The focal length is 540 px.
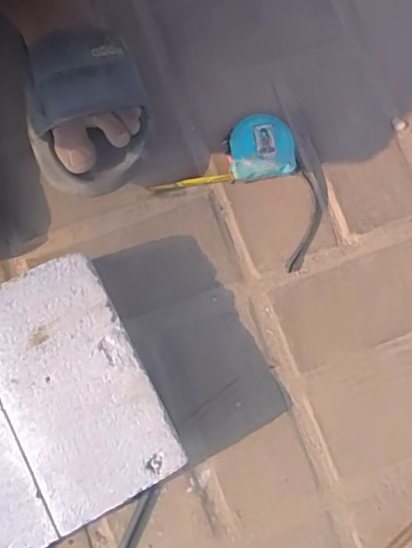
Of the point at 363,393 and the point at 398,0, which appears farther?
the point at 398,0

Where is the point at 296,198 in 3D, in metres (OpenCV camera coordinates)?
(0.092, -0.080, 0.564)

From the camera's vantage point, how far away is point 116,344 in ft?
1.489

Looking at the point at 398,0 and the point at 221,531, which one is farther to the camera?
the point at 398,0

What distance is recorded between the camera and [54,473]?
0.436 meters

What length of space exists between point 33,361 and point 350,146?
38.7 centimetres

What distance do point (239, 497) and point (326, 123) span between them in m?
0.386

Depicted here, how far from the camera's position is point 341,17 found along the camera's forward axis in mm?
591

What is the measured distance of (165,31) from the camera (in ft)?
1.863

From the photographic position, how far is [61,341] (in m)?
0.448

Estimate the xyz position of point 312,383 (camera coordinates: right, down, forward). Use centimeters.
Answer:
(10.2, 10.4, 54.8)

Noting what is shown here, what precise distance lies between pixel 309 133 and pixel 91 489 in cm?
40.3

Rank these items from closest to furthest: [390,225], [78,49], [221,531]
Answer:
[78,49]
[221,531]
[390,225]

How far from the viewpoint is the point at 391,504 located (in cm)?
53.6

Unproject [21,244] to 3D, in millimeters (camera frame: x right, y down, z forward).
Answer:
(-182, -30, 523)

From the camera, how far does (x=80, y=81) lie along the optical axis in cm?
46.6

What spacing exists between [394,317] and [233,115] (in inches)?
10.39

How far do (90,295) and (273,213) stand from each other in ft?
0.693

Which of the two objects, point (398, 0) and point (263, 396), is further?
point (398, 0)

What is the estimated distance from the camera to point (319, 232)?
0.568 meters

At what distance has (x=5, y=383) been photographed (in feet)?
1.440

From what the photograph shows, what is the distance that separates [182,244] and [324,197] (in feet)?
0.518

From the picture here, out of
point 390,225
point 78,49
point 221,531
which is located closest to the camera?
point 78,49
